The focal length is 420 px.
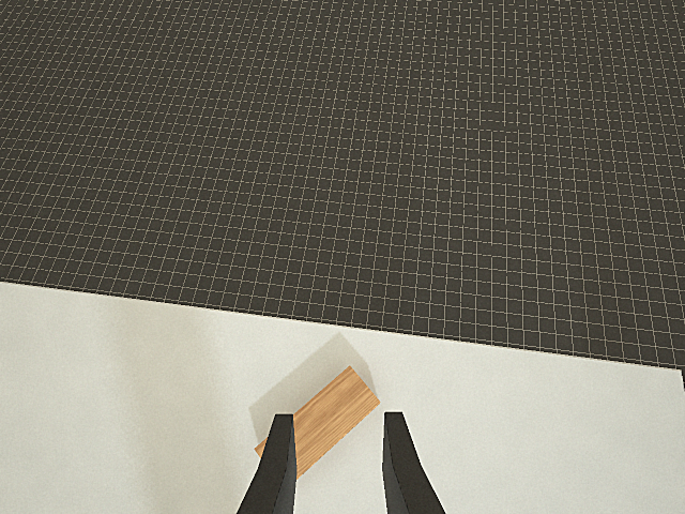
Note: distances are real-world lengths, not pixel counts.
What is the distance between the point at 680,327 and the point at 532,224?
0.481m

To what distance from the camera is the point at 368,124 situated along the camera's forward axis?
5.015ft

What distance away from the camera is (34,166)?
1.521m

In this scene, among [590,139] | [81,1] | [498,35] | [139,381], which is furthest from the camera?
[81,1]

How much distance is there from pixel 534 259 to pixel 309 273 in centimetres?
68.4

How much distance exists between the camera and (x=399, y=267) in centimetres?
129.9

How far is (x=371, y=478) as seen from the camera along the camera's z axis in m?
0.373

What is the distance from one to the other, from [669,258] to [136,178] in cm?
173.1

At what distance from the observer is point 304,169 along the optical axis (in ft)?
4.796

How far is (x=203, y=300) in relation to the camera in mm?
1284

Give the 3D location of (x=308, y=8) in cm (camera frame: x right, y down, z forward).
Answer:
(-14.3, -105.2, 179.7)

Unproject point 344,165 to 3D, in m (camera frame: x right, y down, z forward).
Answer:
(0.006, -0.315, 1.461)

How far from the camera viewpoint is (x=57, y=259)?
4.474 feet

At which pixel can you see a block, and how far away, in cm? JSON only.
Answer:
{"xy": [329, 418], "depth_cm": 37.5}

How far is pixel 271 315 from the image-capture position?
1.256 m

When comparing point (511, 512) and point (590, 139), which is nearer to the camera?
point (511, 512)

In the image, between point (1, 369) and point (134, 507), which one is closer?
point (134, 507)

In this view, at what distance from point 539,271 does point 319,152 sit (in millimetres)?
816
